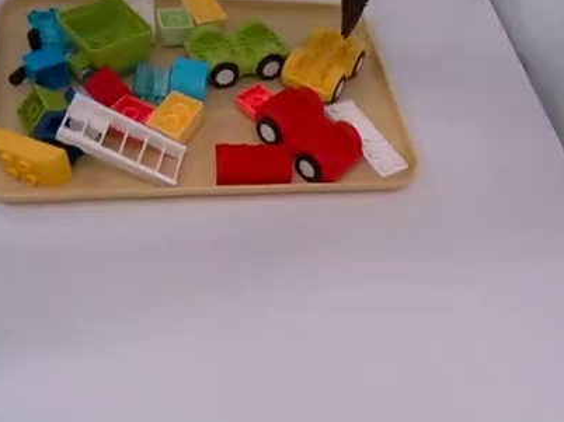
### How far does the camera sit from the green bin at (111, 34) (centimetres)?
The camera is 51.1 cm from the green bin at (111, 34).

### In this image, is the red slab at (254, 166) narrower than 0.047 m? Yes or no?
yes

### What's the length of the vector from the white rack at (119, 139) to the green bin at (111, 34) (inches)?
Looks like 5.1 in.

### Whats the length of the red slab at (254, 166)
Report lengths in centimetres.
Looks like 6.4 cm.

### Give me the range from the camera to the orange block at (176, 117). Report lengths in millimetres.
Roughly 474 mm from the viewpoint.

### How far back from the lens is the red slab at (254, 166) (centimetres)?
Around 46.3 cm.

